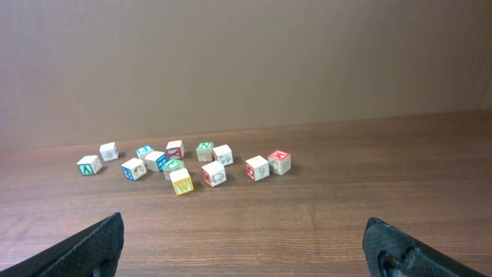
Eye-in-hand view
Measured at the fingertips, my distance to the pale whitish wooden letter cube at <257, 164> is 336 millimetres.
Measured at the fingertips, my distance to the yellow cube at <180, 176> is 344 millimetres.
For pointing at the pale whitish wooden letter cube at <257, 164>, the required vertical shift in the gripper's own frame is down.
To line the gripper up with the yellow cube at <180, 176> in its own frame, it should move 109 millimetres to the left and 163 millimetres down.
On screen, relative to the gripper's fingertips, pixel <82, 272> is lower.
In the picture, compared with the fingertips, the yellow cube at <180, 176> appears higher.
